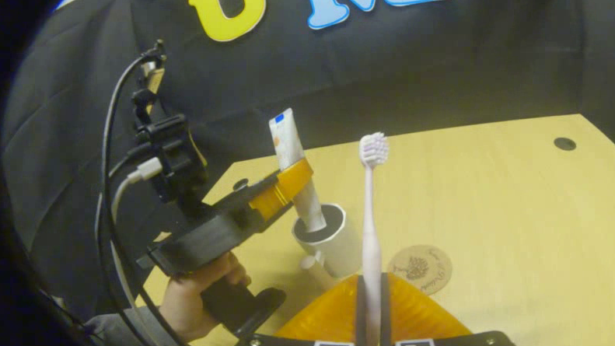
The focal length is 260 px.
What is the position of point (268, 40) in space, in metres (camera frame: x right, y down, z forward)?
(-0.133, -0.411, 0.609)

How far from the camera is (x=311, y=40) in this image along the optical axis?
1.846 ft

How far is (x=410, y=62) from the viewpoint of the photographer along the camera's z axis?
49.0 cm

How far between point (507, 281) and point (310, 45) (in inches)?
26.90

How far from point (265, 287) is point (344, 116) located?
514 millimetres

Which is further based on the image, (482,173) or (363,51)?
(363,51)

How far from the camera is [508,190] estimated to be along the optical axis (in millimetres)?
316

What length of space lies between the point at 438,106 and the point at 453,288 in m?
0.482

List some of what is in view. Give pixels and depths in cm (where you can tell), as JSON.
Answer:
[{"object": "round white cup", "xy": [332, 243], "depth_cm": 27.3}, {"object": "wood-grain desk", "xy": [534, 235], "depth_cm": 22.6}, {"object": "slim brush", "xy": [369, 211]}]

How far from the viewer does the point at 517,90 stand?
0.402 meters

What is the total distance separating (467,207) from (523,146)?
0.771 feet

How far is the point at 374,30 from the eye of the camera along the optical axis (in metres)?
0.477

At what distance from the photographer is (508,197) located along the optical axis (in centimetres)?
30.6

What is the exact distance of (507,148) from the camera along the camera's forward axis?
1.300ft

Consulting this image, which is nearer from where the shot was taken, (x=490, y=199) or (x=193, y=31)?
(x=490, y=199)

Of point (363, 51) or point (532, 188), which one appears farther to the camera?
point (363, 51)

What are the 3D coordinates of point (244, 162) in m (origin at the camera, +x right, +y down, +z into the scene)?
(-0.211, -0.037, 0.811)

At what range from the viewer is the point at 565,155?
11.51 inches
